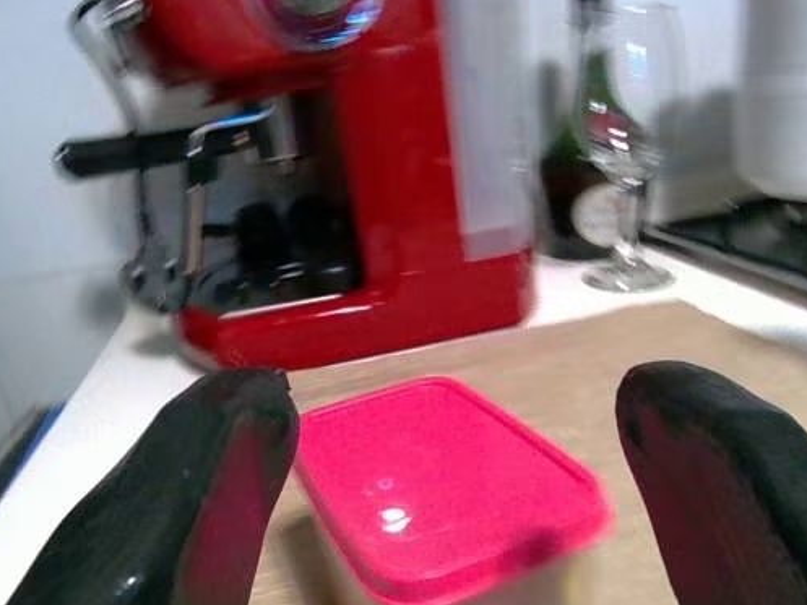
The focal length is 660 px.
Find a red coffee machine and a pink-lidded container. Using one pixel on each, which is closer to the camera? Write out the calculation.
Red coffee machine: at (354, 54), depth ≈ 37.1 cm
Pink-lidded container: at (458, 521), depth ≈ 15.2 cm
Depths: 15.2 < 37.1
Closer to the camera: pink-lidded container
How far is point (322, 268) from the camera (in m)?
0.431
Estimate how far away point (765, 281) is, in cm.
46.1
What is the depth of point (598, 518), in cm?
14.9
